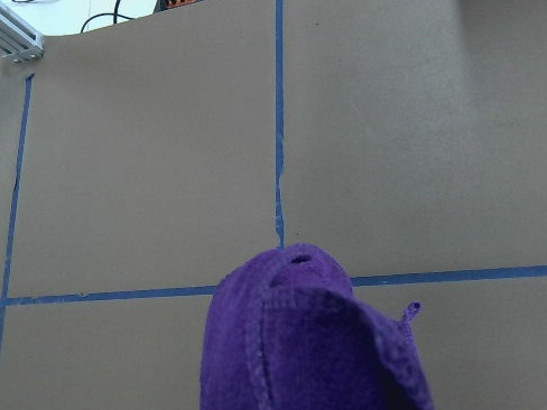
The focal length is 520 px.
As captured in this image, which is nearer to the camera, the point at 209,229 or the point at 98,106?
the point at 209,229

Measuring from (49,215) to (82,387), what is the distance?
0.237 metres

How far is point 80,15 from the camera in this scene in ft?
3.148

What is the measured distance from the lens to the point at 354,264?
0.552 meters

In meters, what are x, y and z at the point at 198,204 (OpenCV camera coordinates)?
(-0.091, -0.001, 0.632)

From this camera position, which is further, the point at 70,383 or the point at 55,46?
the point at 55,46

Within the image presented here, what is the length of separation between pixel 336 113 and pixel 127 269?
318 millimetres

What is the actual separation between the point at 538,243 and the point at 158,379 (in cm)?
42.6

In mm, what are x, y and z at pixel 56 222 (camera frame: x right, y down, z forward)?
(-295, 24, 695)

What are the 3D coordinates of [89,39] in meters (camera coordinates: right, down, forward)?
(-0.274, -0.245, 0.769)

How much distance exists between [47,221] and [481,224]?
54.6 cm

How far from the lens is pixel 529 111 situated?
540 millimetres

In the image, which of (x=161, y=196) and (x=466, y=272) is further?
(x=161, y=196)

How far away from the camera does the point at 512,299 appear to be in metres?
0.496

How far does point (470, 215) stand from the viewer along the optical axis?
0.529m

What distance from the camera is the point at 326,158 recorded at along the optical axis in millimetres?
596

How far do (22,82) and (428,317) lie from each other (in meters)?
0.676

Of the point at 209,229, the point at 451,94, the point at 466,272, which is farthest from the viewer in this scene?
the point at 209,229

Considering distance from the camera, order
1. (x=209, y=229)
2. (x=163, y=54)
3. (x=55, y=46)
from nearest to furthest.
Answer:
(x=209, y=229) < (x=163, y=54) < (x=55, y=46)

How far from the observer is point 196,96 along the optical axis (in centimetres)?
67.7

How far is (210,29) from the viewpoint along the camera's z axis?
70.0 cm

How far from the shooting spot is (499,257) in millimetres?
510

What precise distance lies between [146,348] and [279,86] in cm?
35.5
